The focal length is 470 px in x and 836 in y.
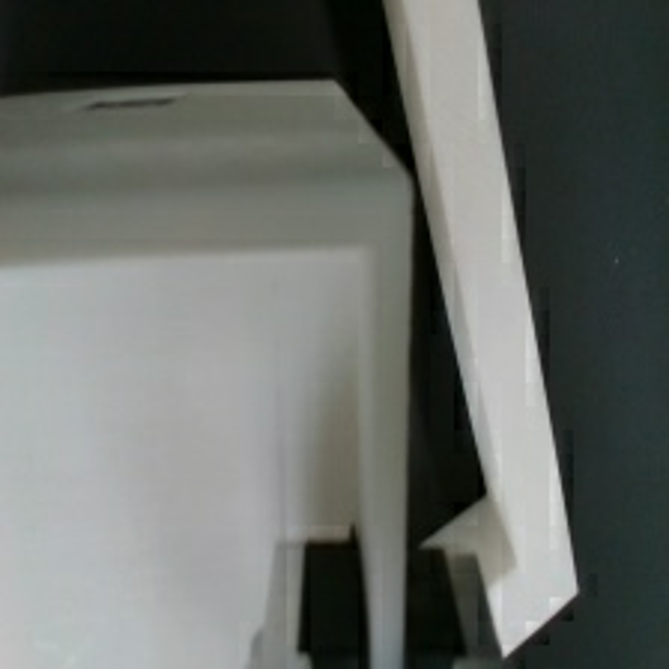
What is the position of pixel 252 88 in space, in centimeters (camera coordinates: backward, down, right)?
(-16.1, -4.6, -3.0)

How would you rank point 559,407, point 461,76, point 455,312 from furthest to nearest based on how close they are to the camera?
point 559,407 → point 455,312 → point 461,76

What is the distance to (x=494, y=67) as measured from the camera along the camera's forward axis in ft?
0.562

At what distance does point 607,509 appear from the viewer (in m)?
0.209

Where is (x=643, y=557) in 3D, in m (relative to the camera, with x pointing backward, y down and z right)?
(-0.215, 0.058, 0.139)

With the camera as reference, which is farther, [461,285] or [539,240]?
[539,240]

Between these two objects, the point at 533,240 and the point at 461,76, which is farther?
the point at 533,240

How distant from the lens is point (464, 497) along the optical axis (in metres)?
0.201

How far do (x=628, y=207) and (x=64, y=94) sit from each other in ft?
0.677

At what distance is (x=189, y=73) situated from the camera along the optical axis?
0.529 feet

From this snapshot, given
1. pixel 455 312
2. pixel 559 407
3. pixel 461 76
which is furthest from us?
pixel 559 407

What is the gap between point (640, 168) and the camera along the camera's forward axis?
0.600 feet

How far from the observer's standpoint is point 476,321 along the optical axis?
0.158m

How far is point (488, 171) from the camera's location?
149 millimetres

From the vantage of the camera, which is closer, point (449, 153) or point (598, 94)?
point (449, 153)

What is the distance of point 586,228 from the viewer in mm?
185

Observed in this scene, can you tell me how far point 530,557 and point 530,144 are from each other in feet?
0.285

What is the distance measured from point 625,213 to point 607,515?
0.076 meters

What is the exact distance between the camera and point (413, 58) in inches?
5.57

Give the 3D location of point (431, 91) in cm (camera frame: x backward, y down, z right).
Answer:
(-14.3, -4.0, 2.8)

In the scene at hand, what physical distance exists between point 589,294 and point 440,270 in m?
0.067

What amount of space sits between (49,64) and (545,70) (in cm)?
17.2
